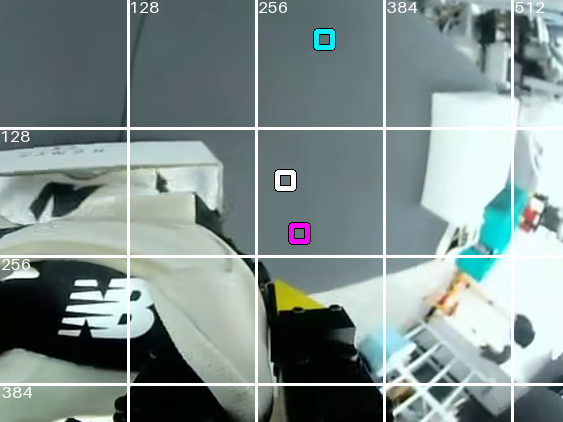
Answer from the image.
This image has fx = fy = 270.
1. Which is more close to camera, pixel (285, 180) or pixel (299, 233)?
Pixel (285, 180).
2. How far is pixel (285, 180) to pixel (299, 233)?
11.7 centimeters.
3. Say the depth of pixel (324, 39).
34.7 centimeters.
